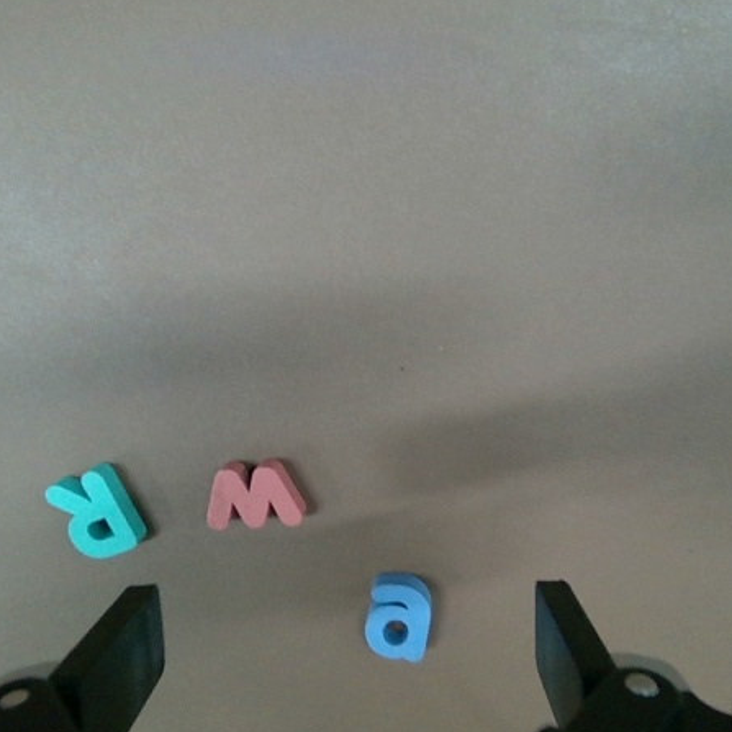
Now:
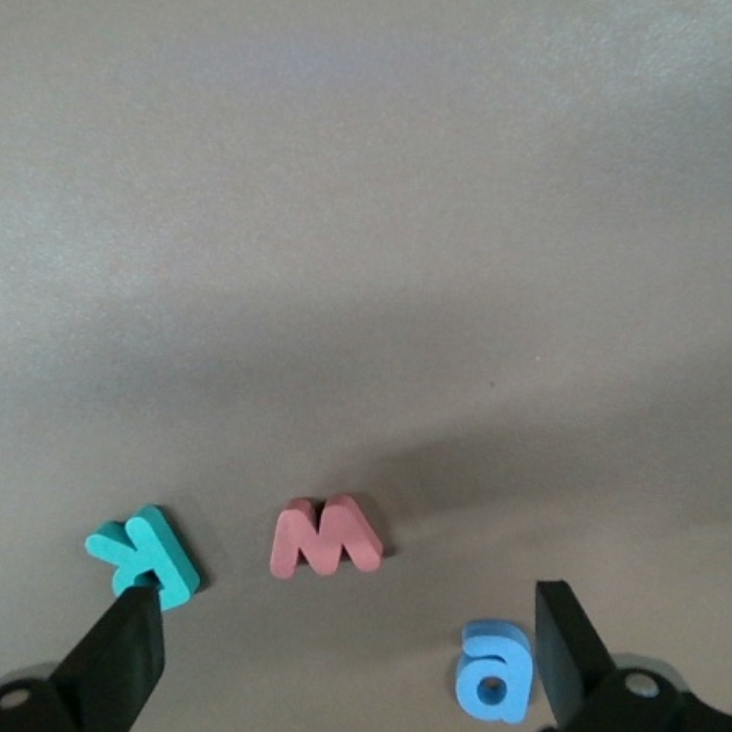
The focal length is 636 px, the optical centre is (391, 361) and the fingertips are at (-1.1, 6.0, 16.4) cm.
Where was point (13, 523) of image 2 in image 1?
out of view
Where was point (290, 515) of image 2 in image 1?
[225, 474]
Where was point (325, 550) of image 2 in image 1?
[254, 506]
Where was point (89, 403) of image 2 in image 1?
[52, 371]
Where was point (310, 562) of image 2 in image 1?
[242, 516]
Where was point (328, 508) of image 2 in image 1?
[258, 470]
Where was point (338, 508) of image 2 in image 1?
[267, 470]
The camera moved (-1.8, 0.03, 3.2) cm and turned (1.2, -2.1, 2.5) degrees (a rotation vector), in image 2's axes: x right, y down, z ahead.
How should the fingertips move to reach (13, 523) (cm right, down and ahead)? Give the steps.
In image 1: out of view, so can't triangulate
Depth by eye ~ 21.5 cm
Right of the camera = (x - centre x) * depth / focal length = (13 - 391) * 21.5 / 636 = -12.8 cm
Down from the camera = (y - centre y) * depth / focal length = (523 - 361) * 21.5 / 636 = 5.5 cm
Offset = (right, down, depth) - fingertips = (-12.8, 5.5, 21.5) - (-1.1, 6.0, 16.4) = (-11.7, -0.5, 5.1) cm
Between the fingers? no
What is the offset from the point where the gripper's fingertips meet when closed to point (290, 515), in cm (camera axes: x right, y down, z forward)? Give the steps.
In image 1: (225, 474)
Lens distortion: small
Corrected for the turn = (225, 474) rotated by (-1.2, 2.1, -2.5) degrees = (254, 493)
Shift in x = 254 - 290 = -36 px
Pixels from centre = 254 - 391 = -137 px
Depth = (focal length * move right - pixels from centre * move ahead) / shift = (636 * (-1.8) - (-137) * 3.2) / (-36) = (-1144.8 - (-438.4)) / (-36) = -706.4 / (-36) = 19.6 cm
Right of the camera = (x - centre x) * depth / focal length = (290 - 391) * 19.6 / 636 = -3.1 cm
Down from the camera = (y - centre y) * depth / focal length = (515 - 361) * 19.6 / 636 = 4.7 cm
Offset = (right, down, depth) - fingertips = (-3.1, 4.7, 19.6) - (-1.1, 6.0, 16.4) = (-2.0, -1.3, 3.2) cm
Between the fingers? no
